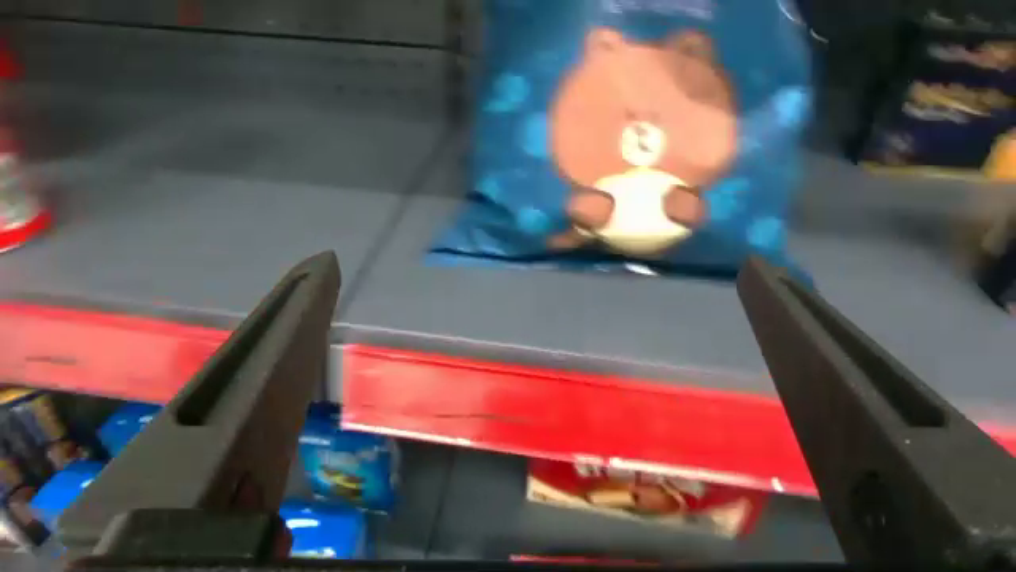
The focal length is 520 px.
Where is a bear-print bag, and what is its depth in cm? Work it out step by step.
Pixel: (643, 102)
Endpoints: (473, 130), (798, 138)
Size in pixels = √((798 - 473)² + (138 - 130)²) = 325 px
Actual size ≈ 17.0 cm
Distance from the camera = focal length · actual size / size in pixels = 520 · 17.0 / 325 = 27.2 cm
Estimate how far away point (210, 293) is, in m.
0.267
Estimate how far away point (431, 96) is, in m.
0.483
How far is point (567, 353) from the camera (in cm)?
24.2
